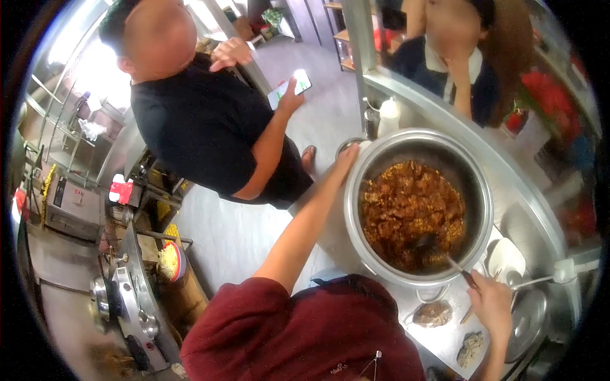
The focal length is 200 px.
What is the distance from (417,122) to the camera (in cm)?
51.6

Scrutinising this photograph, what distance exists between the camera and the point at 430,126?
48.0cm

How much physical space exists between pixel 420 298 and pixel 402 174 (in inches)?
16.16

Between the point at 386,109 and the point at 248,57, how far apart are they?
42.7 cm

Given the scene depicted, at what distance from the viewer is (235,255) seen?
1.541 meters

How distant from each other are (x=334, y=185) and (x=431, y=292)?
1.684 feet

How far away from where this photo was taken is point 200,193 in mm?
1854

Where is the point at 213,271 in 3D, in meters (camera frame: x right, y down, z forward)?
(-0.904, 0.776, 1.558)

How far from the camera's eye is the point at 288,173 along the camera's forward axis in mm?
866

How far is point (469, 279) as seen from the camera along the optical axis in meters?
0.243

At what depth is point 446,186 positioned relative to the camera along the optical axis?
0.474 meters

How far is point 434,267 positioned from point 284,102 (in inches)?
25.39

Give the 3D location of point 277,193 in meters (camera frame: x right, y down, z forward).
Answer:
(-0.137, 0.019, 0.825)

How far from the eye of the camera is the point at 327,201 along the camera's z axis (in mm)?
431

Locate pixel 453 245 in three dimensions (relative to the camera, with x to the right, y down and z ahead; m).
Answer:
(0.404, 0.160, 0.425)

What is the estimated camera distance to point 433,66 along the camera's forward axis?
363mm

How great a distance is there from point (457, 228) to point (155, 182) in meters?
2.322

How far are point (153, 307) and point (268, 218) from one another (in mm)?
1188
